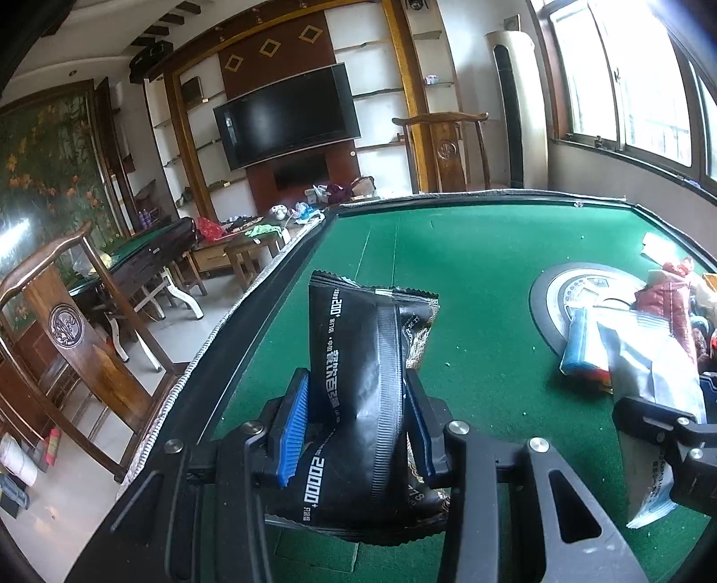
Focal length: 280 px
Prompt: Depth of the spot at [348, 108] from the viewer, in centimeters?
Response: 190.2 cm.

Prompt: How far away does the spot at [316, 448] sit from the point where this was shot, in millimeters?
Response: Close to 90 mm.

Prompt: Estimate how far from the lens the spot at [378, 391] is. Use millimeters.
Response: Looks like 99 mm.

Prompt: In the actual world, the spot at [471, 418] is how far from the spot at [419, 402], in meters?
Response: Estimated: 0.091 m.

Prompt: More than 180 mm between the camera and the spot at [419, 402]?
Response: No

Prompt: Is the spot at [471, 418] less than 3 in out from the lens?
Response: No

